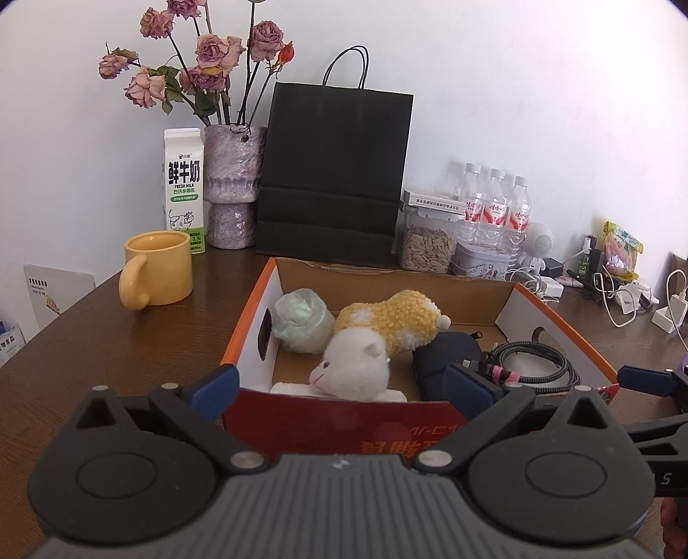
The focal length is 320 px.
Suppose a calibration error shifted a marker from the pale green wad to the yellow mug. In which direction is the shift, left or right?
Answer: Left.
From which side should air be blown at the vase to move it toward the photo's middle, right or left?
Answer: Left.
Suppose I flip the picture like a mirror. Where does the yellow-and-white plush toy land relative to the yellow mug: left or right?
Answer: Left.
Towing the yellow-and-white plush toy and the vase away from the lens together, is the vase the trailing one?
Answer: No.
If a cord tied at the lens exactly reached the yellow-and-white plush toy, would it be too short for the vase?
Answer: Yes.
